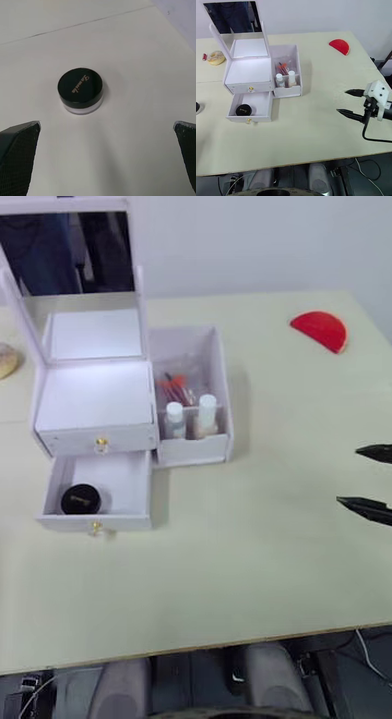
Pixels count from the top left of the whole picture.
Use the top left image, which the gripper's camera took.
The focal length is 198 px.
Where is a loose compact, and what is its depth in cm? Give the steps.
Position in the image: (81, 90)
Edge pixels: (80, 67), (80, 114)
Size in the image = 114 - 67 = 47 px
Actual size ≈ 6.0 cm
Depth = focal length · actual size / size in the image = 198 · 6.0 / 47 = 25.3 cm
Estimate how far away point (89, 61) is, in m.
0.292
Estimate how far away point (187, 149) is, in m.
0.090
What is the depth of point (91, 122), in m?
0.236
